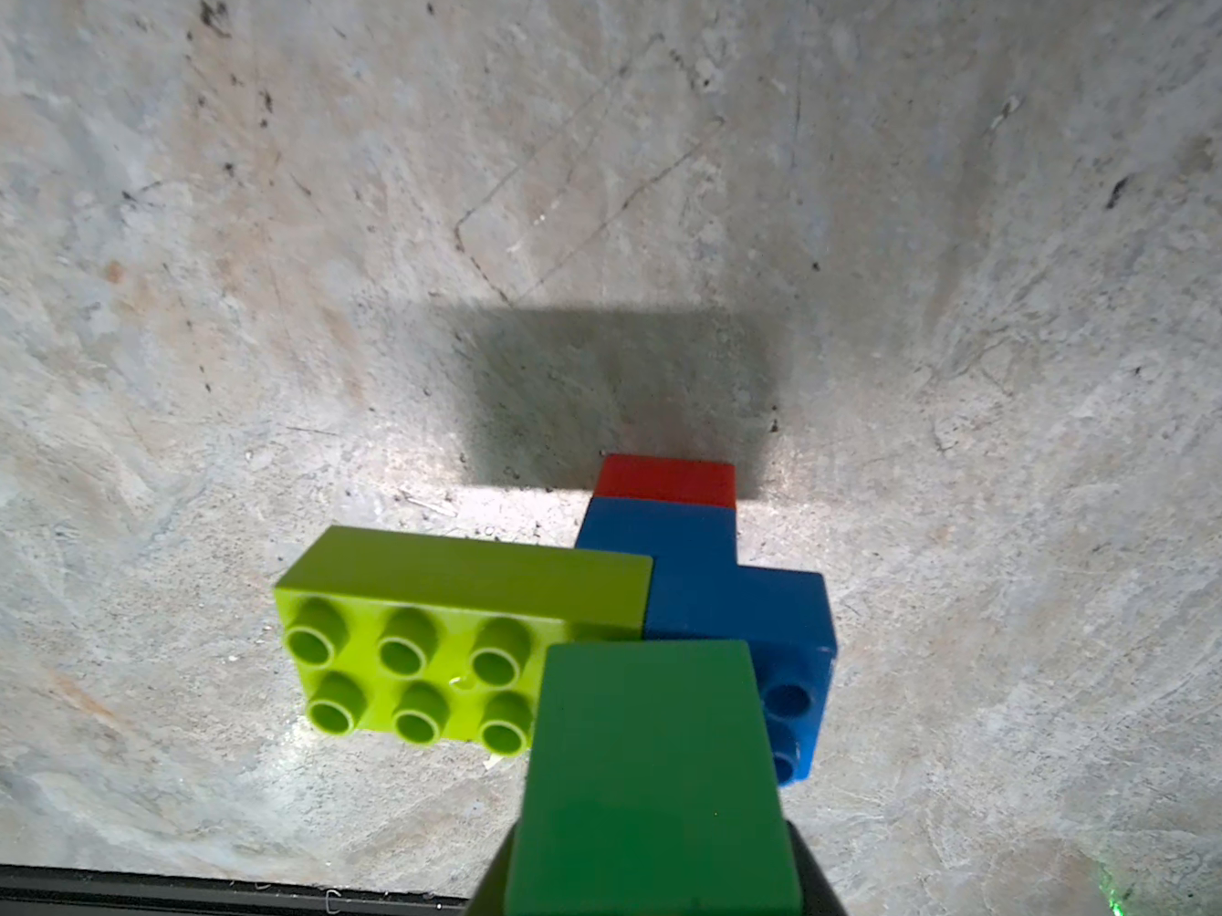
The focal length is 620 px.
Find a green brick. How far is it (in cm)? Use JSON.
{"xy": [650, 777], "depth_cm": 7.4}
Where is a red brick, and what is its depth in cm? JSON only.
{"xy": [664, 481], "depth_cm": 14.3}
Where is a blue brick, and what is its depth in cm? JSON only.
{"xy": [736, 596], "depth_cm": 10.8}
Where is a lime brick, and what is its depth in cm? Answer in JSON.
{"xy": [449, 615], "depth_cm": 10.1}
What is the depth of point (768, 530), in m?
0.16
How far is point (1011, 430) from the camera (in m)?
0.14
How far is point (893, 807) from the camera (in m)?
0.21
